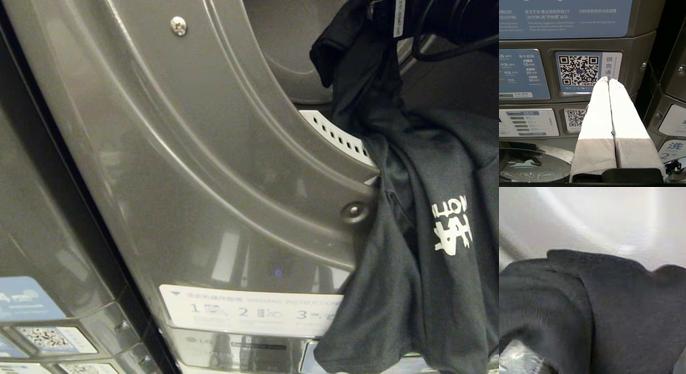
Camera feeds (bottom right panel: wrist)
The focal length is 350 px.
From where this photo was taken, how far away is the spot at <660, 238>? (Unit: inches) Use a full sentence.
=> The depth of the spot at <660, 238> is 21.6 inches.
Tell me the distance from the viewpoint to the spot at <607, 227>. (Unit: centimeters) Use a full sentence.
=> The spot at <607, 227> is at a depth of 56.6 centimeters.
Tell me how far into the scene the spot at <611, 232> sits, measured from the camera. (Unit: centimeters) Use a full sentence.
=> The spot at <611, 232> lies at roughly 56.7 centimeters from the camera.
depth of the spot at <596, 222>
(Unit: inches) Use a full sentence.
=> In camera coordinates, the spot at <596, 222> has a depth of 22.3 inches.
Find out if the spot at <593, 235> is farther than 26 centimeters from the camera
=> Yes
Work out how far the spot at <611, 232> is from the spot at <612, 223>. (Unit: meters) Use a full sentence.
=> The Euclidean distance from the spot at <611, 232> to the spot at <612, 223> measures 0.014 meters.
